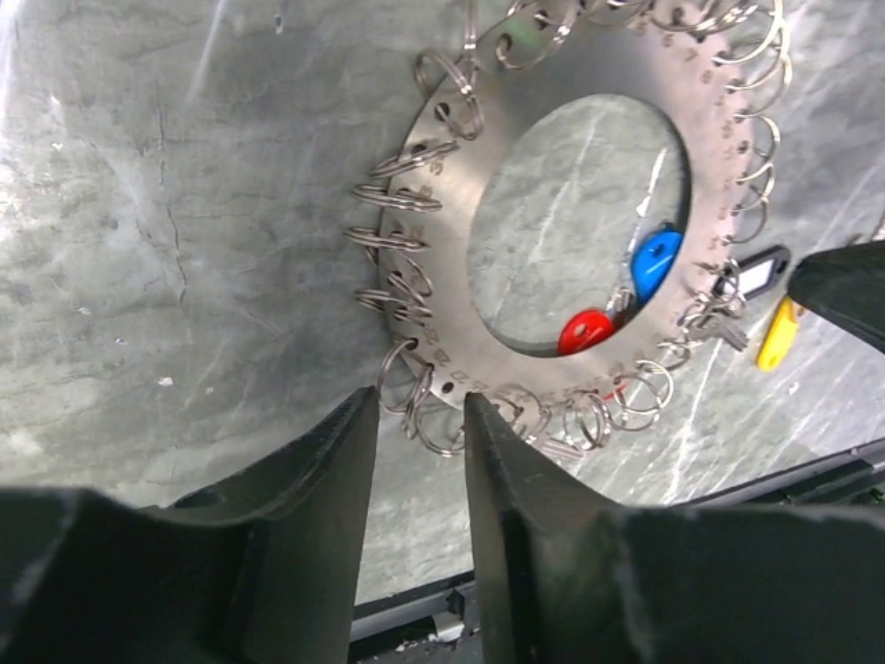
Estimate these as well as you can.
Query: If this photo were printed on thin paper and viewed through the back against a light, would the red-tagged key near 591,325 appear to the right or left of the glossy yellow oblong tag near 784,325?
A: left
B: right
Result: B
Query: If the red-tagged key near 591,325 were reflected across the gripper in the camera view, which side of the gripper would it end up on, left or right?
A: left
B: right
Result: A
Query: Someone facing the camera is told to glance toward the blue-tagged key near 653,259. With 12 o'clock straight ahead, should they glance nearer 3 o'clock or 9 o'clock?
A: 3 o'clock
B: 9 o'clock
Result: B
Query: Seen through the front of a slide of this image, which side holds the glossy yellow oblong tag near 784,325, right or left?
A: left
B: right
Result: B
